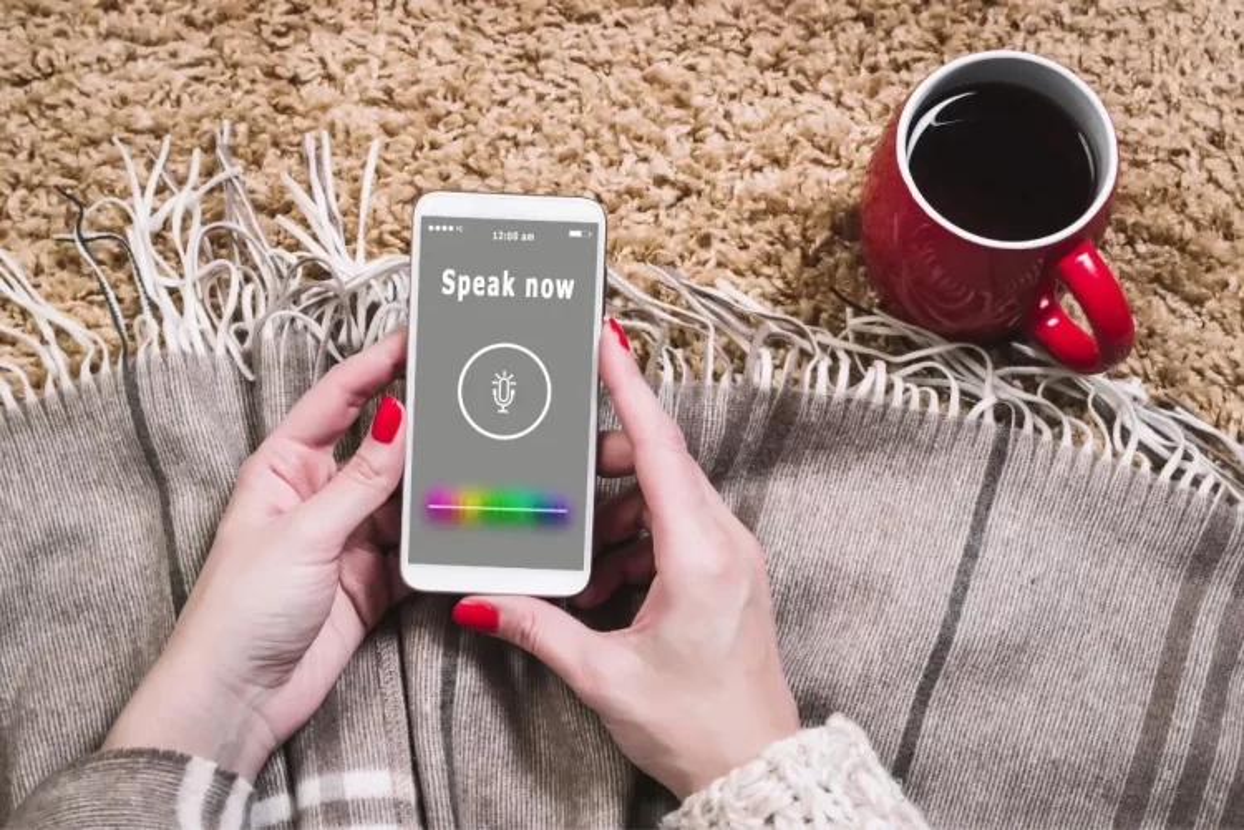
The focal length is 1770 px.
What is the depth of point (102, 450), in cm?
68.8
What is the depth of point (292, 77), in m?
0.729
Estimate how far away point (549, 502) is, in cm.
65.3
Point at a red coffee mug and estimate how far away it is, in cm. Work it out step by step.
Location: (984, 266)
Edge pixels: (918, 87), (1083, 372)
Size in pixels = √((1083 - 918)² + (372 - 87)²) = 329 px
True size ≈ 12.0 cm
Distance from the camera = focal length × true size / size in pixels = 1770 × 12.0 / 329 = 64.6 cm
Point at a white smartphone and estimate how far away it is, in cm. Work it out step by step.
Location: (501, 392)
Edge pixels: (495, 591), (511, 196)
Size in pixels = √((511 - 495)² + (591 - 196)²) = 395 px
True size ≈ 14.5 cm
Distance from the camera = focal length × true size / size in pixels = 1770 × 14.5 / 395 = 65.0 cm
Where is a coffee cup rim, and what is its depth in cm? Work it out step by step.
Location: (1050, 67)
Edge pixels: (901, 113), (1113, 183)
Size in pixels = √((1113 - 901)² + (183 - 113)²) = 223 px
True size ≈ 7.9 cm
Distance from the camera = focal length × true size / size in pixels = 1770 × 7.9 / 223 = 62.7 cm
